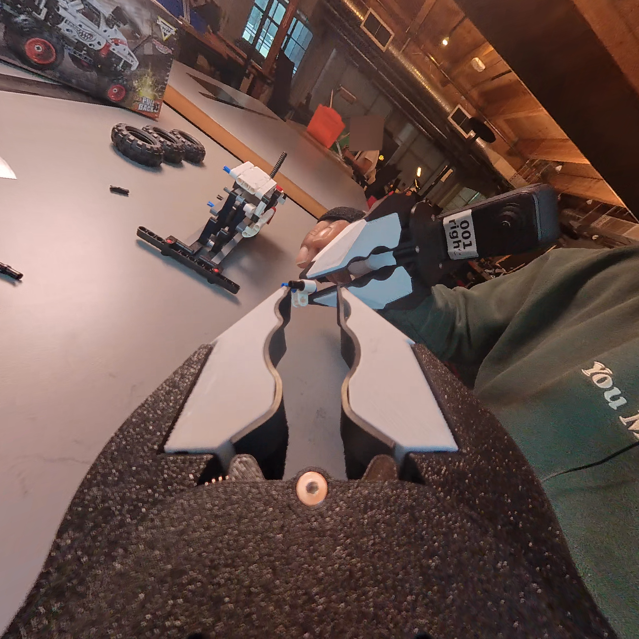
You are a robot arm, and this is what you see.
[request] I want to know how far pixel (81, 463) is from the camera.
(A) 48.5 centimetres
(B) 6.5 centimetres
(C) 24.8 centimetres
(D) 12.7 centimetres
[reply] D
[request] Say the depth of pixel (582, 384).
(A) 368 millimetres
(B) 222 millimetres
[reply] B
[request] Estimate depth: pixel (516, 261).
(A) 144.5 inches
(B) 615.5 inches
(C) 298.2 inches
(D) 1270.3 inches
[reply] A
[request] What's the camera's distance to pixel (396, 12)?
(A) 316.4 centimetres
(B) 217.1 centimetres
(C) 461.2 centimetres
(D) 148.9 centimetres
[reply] C
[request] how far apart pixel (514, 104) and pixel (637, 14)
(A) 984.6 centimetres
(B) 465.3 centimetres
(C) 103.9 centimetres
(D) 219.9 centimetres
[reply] D
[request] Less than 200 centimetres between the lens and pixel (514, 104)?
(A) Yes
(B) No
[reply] B
